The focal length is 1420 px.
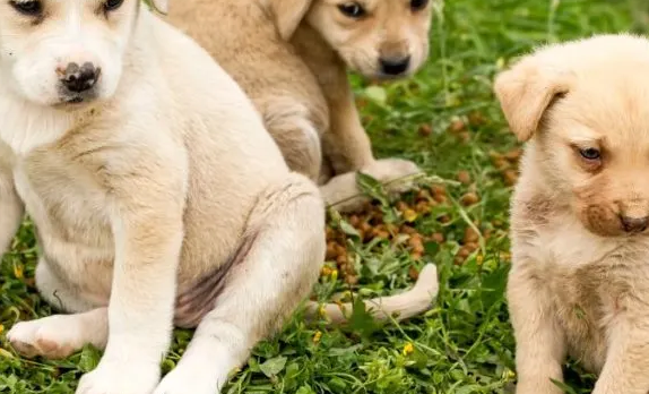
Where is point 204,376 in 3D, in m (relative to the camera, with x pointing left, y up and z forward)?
(0.42, -0.63, 5.00)

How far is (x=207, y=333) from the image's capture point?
5157 mm

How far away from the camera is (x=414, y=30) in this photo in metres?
6.28

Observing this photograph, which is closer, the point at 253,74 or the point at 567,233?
the point at 567,233

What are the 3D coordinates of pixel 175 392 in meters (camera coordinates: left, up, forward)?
(0.52, -0.68, 4.92)

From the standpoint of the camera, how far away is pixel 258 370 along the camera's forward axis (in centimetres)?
525

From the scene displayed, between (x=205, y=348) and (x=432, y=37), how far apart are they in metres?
2.96

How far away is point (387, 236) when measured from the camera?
6.25 m

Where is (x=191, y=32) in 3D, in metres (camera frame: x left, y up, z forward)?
(0.59, 0.73, 6.23)

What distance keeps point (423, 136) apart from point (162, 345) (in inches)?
95.2

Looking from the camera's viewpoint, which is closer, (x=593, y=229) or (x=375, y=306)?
(x=593, y=229)

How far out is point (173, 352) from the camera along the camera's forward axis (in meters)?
5.32

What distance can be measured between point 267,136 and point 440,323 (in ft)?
3.29

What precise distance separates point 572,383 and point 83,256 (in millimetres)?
1897

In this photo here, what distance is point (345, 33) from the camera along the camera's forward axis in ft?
20.4

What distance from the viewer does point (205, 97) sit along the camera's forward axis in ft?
17.5

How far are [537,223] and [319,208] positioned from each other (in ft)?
2.94

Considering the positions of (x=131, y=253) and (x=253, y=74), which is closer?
(x=131, y=253)

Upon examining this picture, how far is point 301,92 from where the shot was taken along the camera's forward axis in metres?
6.28

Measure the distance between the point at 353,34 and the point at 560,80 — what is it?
64.2 inches

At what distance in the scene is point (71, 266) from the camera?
5.27 metres
